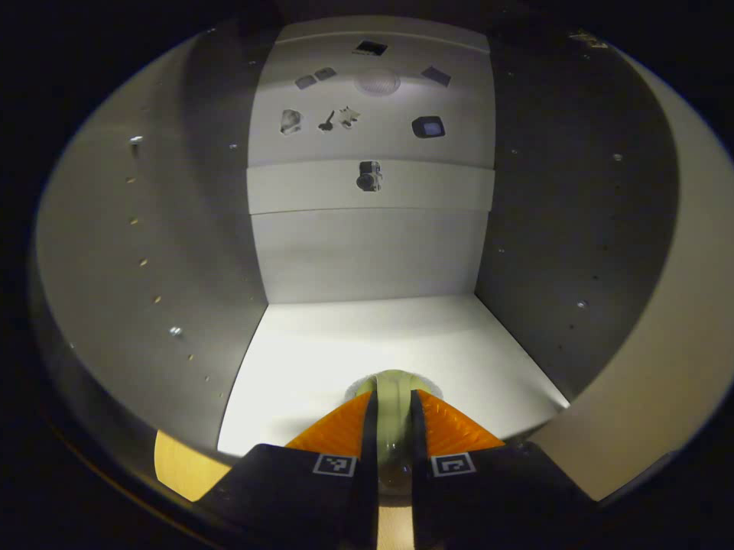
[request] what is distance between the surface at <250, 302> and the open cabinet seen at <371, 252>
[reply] about 202 mm
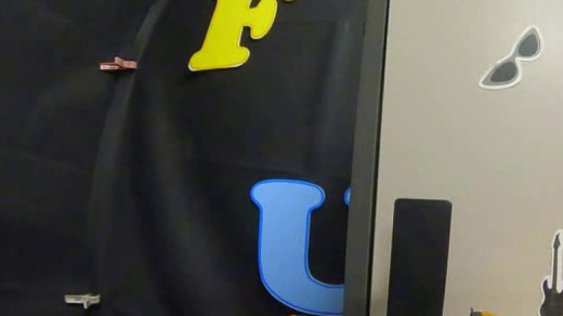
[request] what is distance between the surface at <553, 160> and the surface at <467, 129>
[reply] about 59 mm
